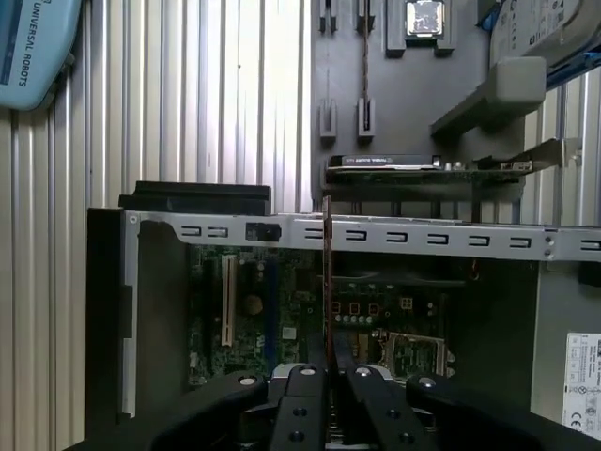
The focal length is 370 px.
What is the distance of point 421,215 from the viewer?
366mm

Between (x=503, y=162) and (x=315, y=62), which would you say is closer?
(x=503, y=162)

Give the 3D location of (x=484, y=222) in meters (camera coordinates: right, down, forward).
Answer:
(0.180, -0.008, 0.364)

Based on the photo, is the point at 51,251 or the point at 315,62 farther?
the point at 51,251

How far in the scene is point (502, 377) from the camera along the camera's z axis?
24.9 centimetres

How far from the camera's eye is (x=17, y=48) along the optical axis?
34.1 cm

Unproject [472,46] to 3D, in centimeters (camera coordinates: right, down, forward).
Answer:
(16.4, -17.5, 35.0)

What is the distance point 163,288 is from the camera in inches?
12.40

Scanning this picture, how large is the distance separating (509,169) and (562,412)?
0.17 m

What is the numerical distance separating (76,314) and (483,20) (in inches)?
19.41

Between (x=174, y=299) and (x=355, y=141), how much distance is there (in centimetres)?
22.5

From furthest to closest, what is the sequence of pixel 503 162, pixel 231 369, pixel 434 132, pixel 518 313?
pixel 231 369 → pixel 434 132 → pixel 503 162 → pixel 518 313

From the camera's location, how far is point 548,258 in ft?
0.65

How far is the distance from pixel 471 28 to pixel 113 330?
393 mm

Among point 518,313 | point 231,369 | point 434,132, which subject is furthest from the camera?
point 231,369

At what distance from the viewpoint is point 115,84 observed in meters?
0.37

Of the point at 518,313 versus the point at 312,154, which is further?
the point at 312,154

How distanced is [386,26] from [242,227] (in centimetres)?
26.7

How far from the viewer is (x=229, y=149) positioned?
0.37 metres

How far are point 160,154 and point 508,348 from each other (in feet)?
1.13

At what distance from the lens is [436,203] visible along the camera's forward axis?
14.43 inches

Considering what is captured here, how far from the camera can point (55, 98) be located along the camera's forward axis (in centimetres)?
37.4

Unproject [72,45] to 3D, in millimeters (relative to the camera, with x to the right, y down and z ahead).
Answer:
(-219, -177, 352)
